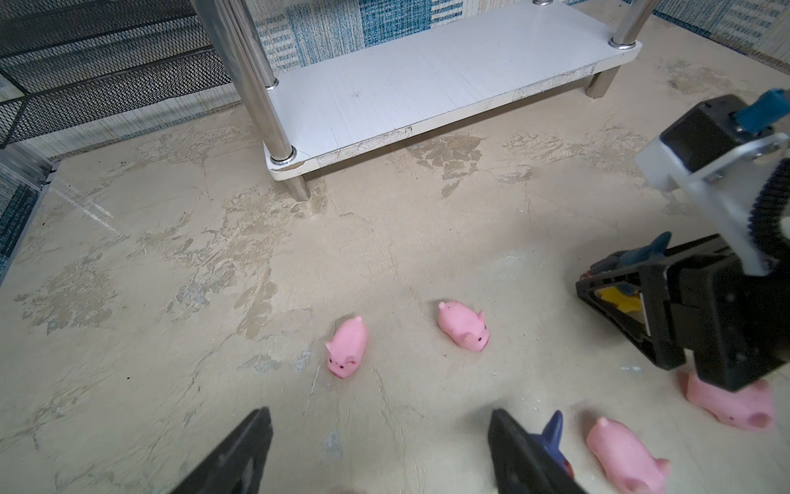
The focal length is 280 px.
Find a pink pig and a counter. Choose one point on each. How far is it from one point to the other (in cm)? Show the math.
Pink pig: pixel (346, 347), depth ≈ 23.8 cm
Counter: pixel (444, 74), depth ≈ 36.9 cm
Difference across the image ≈ 31.4 cm
Depth difference = 36.9 - 23.8 = 13.1 cm
Straight-line distance = √(difference across the image² + depth difference²) = √(31.4² + 13.1²) = 34.0 cm
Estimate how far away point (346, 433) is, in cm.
22.7
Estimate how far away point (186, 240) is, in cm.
35.4
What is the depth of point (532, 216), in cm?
31.7
